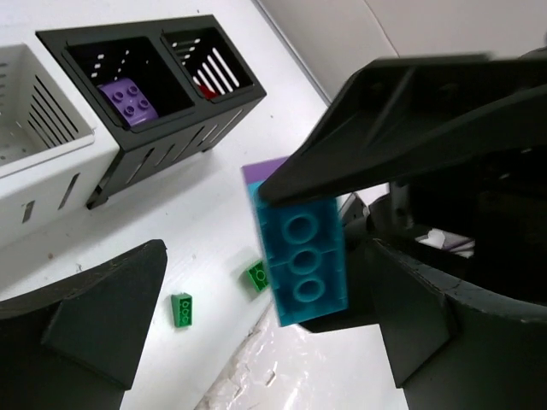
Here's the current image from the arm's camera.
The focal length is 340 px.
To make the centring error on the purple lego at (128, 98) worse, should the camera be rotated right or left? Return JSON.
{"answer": "right"}
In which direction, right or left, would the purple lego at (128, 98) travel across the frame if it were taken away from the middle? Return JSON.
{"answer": "left"}
